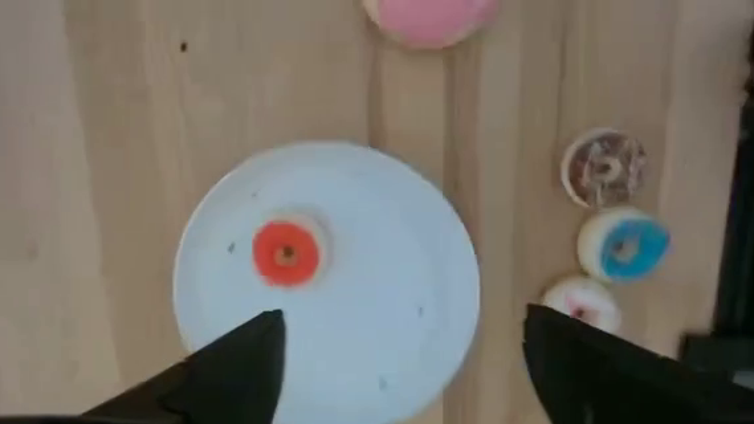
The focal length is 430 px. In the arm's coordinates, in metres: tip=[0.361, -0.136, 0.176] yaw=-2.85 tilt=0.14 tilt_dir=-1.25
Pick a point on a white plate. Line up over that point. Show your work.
White plate: pixel (396, 346)
Where the gripper would land: (379, 218)
Gap right in the picture ~ 0.013 m
Gap up in the picture ~ -0.089 m
Picture right, in the arm's axes = (cos(yaw), sin(yaw)) = (cos(-2.85), sin(-2.85)) = (-0.958, -0.287)
Picture up, in the arm's axes = (-sin(yaw), cos(yaw)) = (0.287, -0.958)
Move = gap right * picture right + gap up * picture up = 0.013 * (-0.958, -0.287) + (-0.089) * (0.287, -0.958) = (-0.038, 0.082) m
Goal = tip + move = (0.361, -0.136) + (-0.038, 0.082) = (0.323, -0.054) m
Length of the move = sqrt((-0.038)**2 + 0.082**2) = 0.090 m
Lined up to begin with (within 0.02 m)? 0.090 >= 0.02, so no
